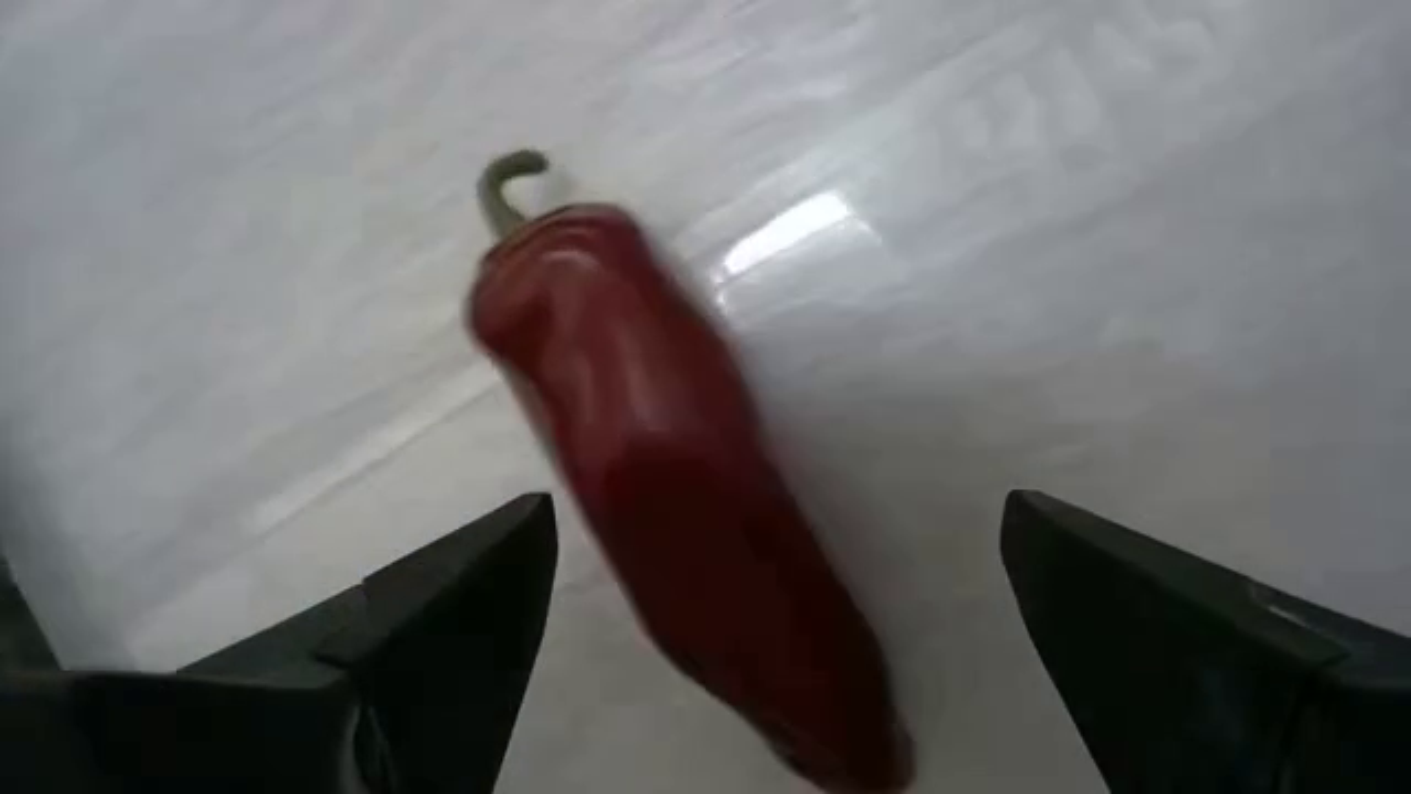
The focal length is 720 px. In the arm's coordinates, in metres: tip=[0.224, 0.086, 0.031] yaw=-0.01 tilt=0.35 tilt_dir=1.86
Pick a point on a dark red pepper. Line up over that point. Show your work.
Dark red pepper: pixel (671, 477)
Spot straight below the gripper: (779, 519)
Error right in the picture: about -0.016 m
Error up in the picture: about 0.008 m
Picture right, in the arm's axes = (cos(yaw), sin(yaw)) = (cos(-0.01), sin(-0.01)) = (1.000, -0.010)
Picture up, in the arm's axes = (-sin(yaw), cos(yaw)) = (0.010, 1.000)
Move = error right * picture right + error up * picture up = -0.016 * (1.000, -0.010) + 0.008 * (0.010, 1.000) = (-0.016, 0.008) m
Goal = tip + move = (0.224, 0.086) + (-0.016, 0.008) = (0.208, 0.094) m
Length of the move = sqrt((-0.016)^2 + 0.008^2) = 0.018 m
Lined up to begin with (within 0.02 m)? 0.018 < 0.02, so yes
